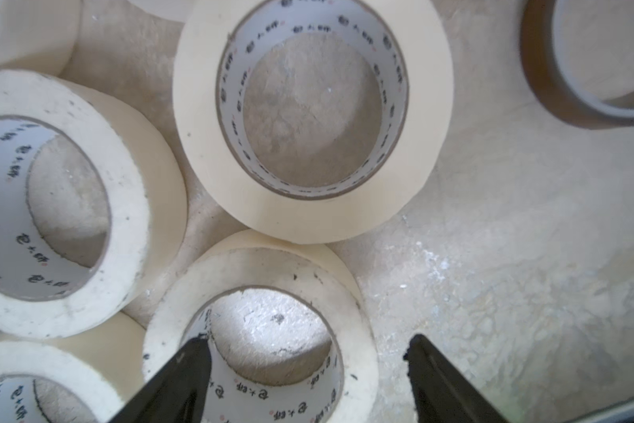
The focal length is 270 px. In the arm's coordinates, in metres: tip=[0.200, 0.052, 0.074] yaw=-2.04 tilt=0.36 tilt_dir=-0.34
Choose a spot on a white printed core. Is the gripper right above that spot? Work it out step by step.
White printed core: pixel (268, 404)
Spot straight below the gripper: (308, 315)
Error right in the picture ≈ -0.024 m
Error up in the picture ≈ -0.067 m
Picture right, in the arm's axes = (cos(yaw), sin(yaw)) = (cos(-2.04), sin(-2.04)) = (-0.452, -0.892)
Picture up, in the arm's axes = (-sin(yaw), cos(yaw)) = (0.892, -0.452)
Move = error right * picture right + error up * picture up = -0.024 * (-0.452, -0.892) + (-0.067) * (0.892, -0.452) = (-0.049, 0.052) m
Goal = tip + move = (0.200, 0.052) + (-0.049, 0.052) = (0.151, 0.104) m
Distance to move = sqrt((-0.049)^2 + 0.052^2) = 0.071 m
Lined up (within 0.02 m)? 0.071 >= 0.02, so no
